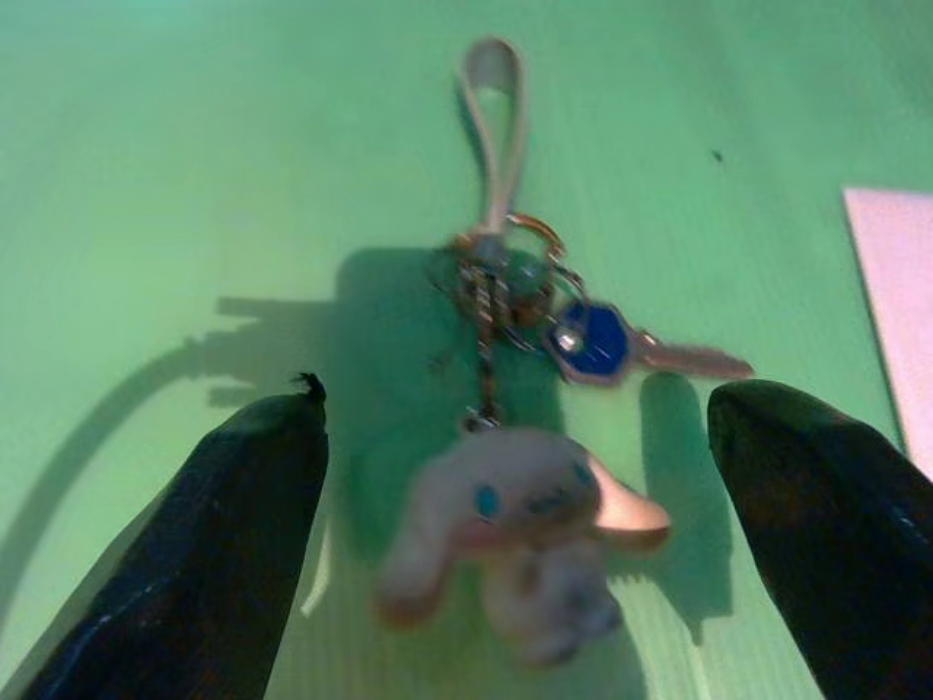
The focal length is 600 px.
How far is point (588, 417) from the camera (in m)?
0.121
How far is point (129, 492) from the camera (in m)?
0.109
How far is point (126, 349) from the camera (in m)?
0.118
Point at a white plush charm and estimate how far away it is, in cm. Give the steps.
Position in the image: (516, 502)
Edge pixels: (407, 504), (605, 578)
Size in the image = √((605 − 407)² + (578 − 504)²) = 211 px
Physical size ≈ 3.6 cm
Depth = focal length × physical size / size in the image = 600 × 3.6 / 211 = 10.2 cm
